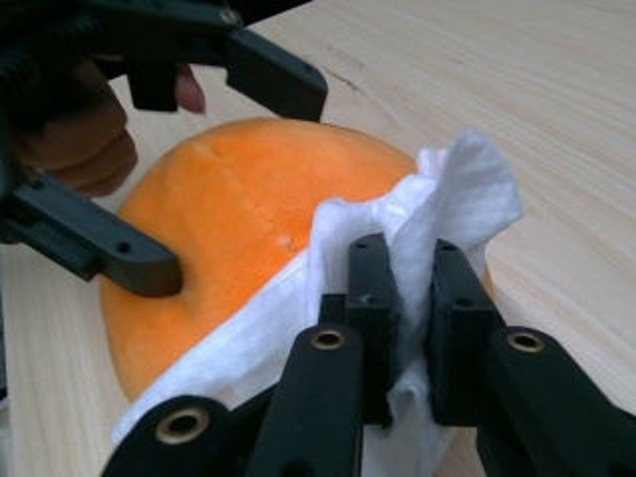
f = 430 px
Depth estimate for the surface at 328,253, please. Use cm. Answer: 9.4 cm
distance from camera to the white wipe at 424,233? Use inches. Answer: 3.5 in
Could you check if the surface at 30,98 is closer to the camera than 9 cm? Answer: No
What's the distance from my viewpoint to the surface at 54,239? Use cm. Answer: 11.3 cm
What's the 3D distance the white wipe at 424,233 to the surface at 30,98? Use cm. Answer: 14.4 cm
